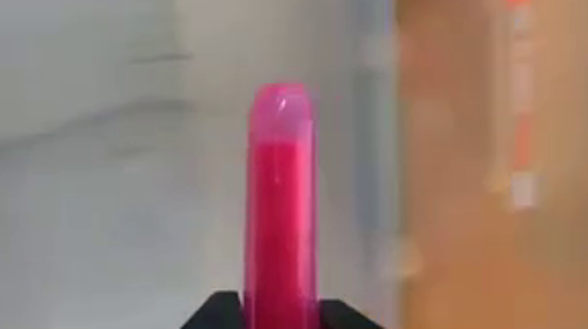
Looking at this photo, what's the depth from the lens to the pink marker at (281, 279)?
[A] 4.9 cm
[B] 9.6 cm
[B] 9.6 cm
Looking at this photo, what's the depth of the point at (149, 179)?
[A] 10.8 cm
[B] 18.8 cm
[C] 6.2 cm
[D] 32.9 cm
[B] 18.8 cm
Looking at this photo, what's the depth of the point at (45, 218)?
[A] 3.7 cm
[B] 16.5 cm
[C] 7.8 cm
[B] 16.5 cm
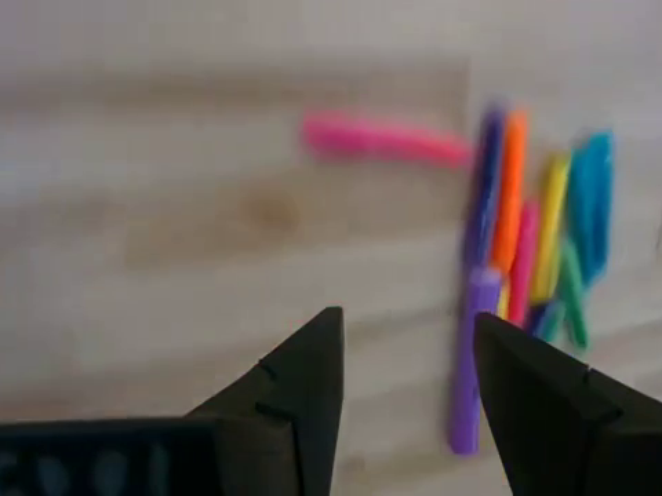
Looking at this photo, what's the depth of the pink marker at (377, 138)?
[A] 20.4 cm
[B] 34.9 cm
[A] 20.4 cm
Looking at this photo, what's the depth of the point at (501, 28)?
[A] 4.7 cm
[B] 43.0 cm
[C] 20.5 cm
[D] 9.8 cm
[C] 20.5 cm
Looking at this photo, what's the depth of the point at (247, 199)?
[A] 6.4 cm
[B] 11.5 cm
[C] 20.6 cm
[C] 20.6 cm
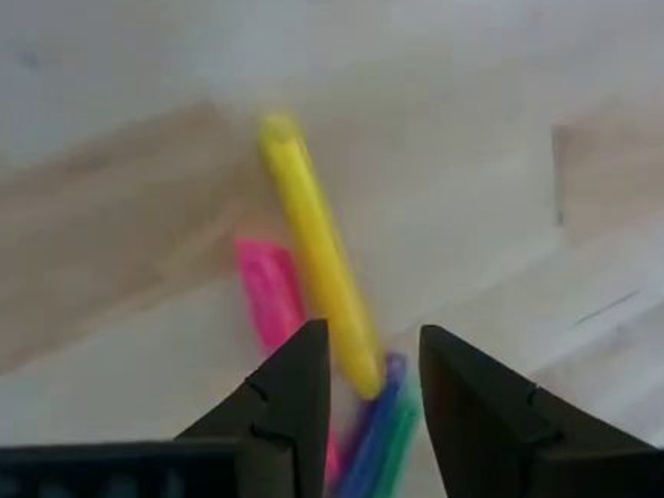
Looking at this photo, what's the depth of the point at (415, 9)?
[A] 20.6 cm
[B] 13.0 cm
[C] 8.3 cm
[B] 13.0 cm
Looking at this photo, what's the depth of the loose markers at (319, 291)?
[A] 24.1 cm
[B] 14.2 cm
[B] 14.2 cm
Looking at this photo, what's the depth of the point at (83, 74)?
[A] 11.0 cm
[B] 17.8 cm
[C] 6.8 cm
[A] 11.0 cm
